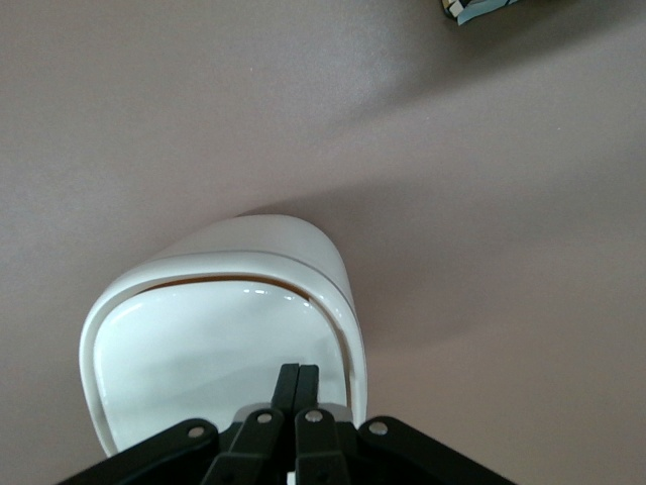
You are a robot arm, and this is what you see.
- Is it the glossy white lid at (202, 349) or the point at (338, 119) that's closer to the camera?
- the glossy white lid at (202, 349)
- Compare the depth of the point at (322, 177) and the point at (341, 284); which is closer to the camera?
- the point at (341, 284)
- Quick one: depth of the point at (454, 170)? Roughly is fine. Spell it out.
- twenty-seven centimetres
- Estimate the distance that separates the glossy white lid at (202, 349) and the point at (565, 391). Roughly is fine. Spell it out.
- thirty-one centimetres
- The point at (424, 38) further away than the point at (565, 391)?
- no
